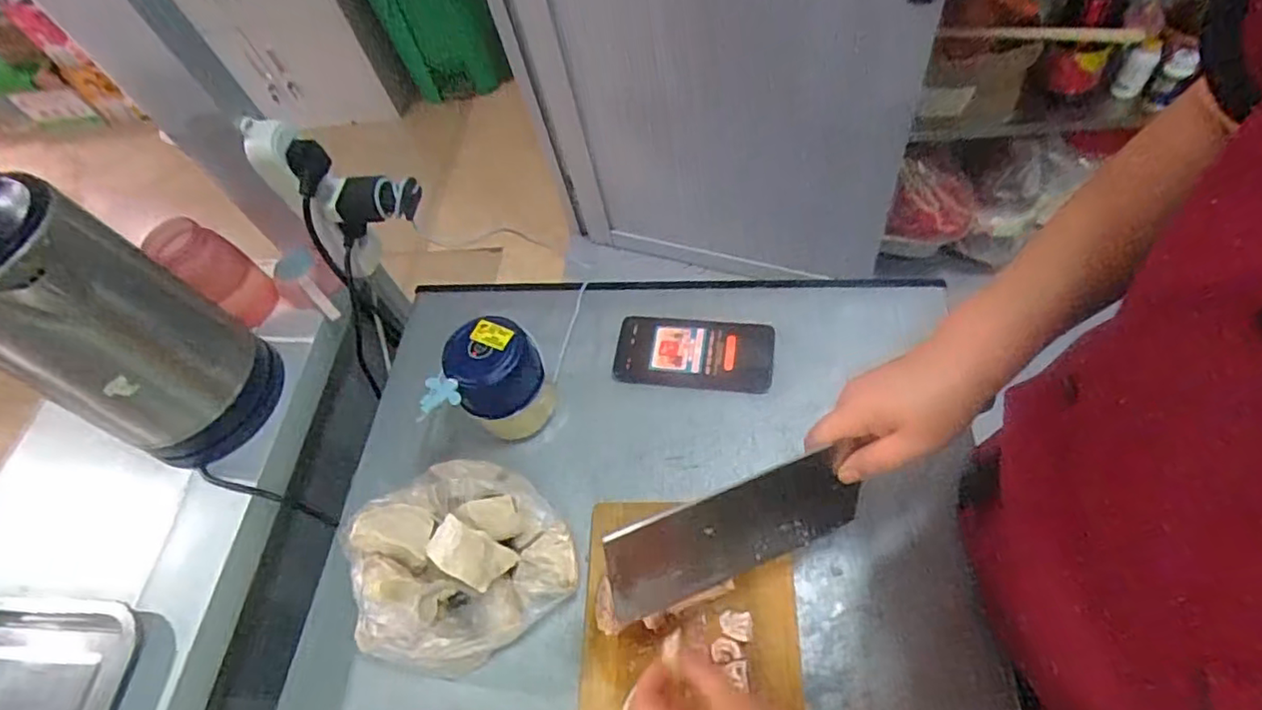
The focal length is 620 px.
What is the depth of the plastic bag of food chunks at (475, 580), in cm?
54.5
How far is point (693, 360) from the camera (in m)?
0.669
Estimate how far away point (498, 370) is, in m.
0.587
